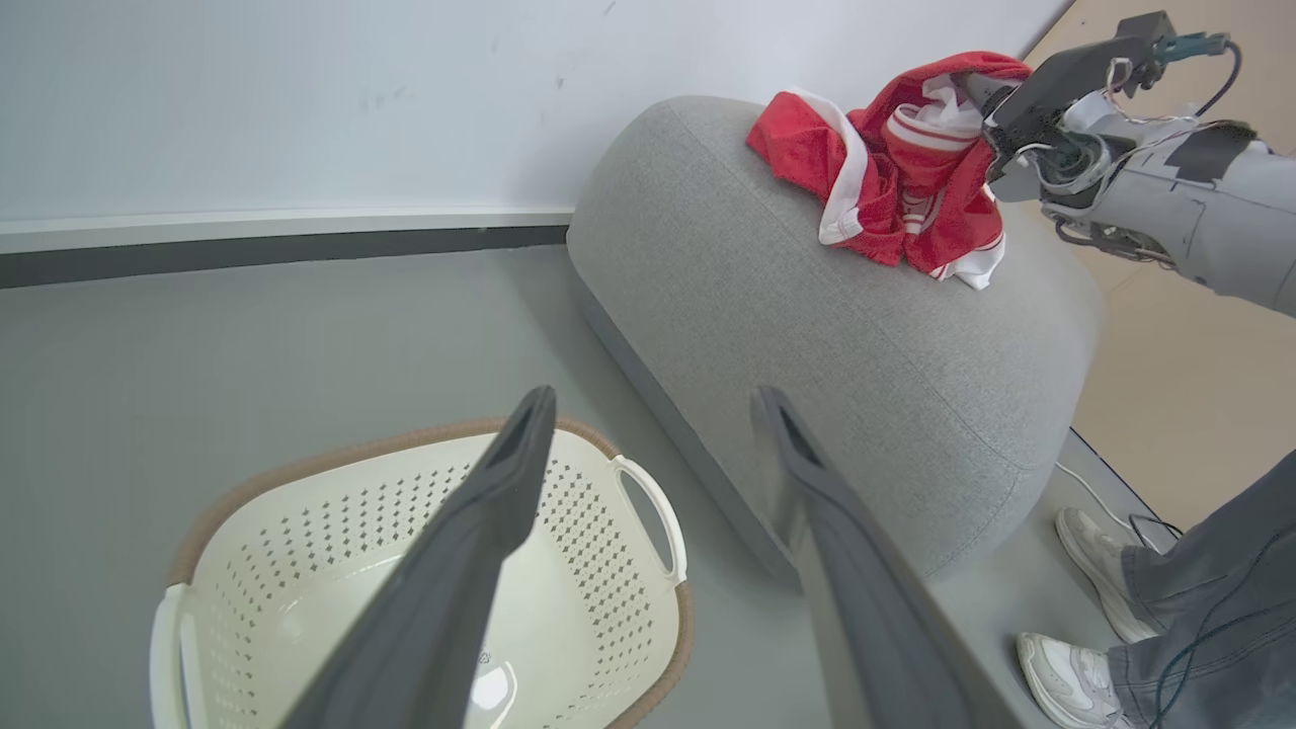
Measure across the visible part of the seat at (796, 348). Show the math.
Real size ≈ 52.7 cm
Opposite edges: (570, 257), (1058, 455)
Apparent size = √((1058 - 570)² + (455 - 257)²) = 527 px
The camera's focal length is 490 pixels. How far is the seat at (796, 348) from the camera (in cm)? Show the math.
Depth = focal length × real size / apparent size = 490 × 52.7 / 527 = 49.0 cm
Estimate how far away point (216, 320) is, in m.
0.465
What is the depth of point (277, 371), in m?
0.470
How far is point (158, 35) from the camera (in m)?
0.334
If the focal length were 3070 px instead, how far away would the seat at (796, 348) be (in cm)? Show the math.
Depth = focal length × real size / apparent size = 3070 × 52.7 / 527 = 307.0 cm
